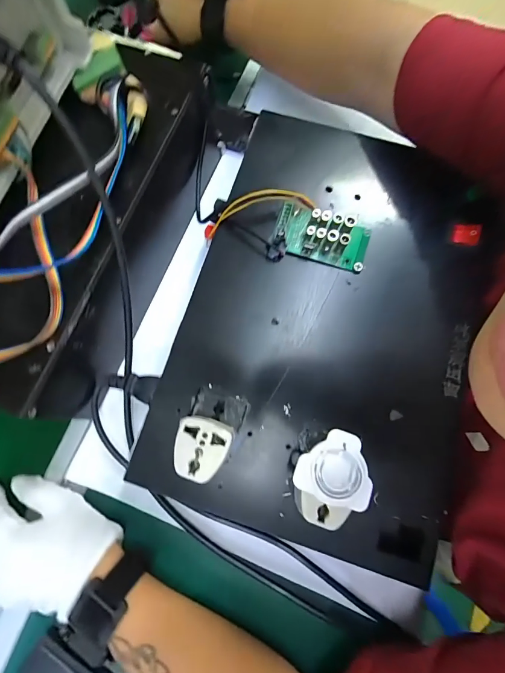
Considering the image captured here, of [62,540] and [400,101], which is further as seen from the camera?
[400,101]

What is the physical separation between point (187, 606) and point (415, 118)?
42.1cm

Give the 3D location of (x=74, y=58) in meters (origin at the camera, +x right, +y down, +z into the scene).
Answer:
(-0.133, -0.207, 0.255)

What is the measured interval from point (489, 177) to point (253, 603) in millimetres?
393

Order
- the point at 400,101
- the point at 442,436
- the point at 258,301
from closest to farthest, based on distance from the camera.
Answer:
the point at 400,101 → the point at 442,436 → the point at 258,301

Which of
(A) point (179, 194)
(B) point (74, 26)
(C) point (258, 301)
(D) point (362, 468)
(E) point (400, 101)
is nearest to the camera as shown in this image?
(D) point (362, 468)

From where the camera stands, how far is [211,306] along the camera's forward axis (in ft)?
1.828

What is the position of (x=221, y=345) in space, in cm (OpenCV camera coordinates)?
(-5.3, 1.5, 58.5)

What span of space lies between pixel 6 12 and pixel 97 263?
0.521 ft

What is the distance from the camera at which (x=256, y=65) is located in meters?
0.387

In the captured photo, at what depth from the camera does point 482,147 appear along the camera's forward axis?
270 millimetres

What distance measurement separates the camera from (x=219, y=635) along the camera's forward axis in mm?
254

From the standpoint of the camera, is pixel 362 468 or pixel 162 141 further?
pixel 162 141

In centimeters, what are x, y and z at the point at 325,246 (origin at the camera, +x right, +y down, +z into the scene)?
(6.0, -7.4, 28.9)

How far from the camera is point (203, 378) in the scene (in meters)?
0.592

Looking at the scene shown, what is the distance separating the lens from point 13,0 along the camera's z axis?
21.2cm

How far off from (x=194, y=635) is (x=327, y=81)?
1.696 ft

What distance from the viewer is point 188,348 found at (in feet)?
1.907

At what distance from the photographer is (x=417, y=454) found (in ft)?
1.204

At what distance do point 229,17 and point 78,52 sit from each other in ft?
0.516

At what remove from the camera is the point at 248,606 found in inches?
10.99

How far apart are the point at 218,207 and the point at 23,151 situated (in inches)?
6.35

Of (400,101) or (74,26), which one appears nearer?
(74,26)
